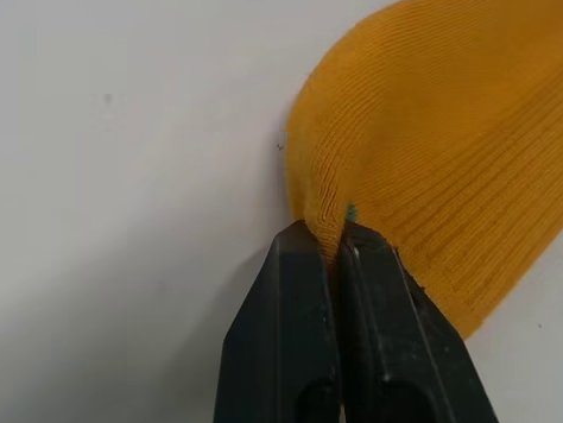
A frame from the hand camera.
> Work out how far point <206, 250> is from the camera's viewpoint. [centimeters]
Somewhere near 10.4 centimeters.
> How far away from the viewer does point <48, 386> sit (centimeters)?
The camera is 8.7 centimeters from point <48, 386>.
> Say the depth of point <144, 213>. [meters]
That's 0.107 meters.
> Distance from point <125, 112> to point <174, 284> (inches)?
approx 2.0 inches
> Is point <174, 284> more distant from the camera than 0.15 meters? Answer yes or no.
No
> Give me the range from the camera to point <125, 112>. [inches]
Around 4.8 inches.
